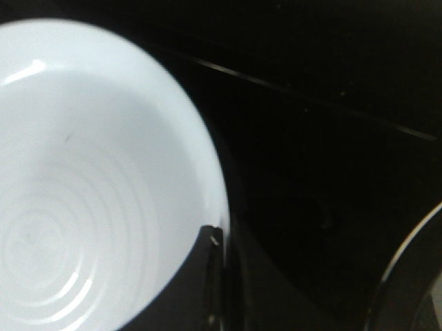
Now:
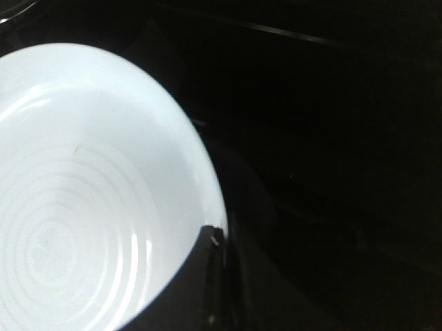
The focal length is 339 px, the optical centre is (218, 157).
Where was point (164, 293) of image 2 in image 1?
on the gripper
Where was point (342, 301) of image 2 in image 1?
out of view
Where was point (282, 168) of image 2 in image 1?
out of view
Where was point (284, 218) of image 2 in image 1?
out of view
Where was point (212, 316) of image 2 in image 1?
on the gripper
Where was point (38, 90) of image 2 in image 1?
out of view
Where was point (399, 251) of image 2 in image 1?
out of view
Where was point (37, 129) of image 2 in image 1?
out of view
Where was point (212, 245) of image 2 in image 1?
on the gripper
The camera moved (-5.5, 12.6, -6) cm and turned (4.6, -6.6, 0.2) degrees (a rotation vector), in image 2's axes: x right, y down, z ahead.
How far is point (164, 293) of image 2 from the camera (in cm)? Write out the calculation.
In image 1: it moves with the camera, so can't triangulate
Depth ≈ 7.5 cm
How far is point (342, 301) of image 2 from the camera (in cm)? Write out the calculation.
In image 1: out of view, so can't triangulate
Depth ≈ 15.9 cm
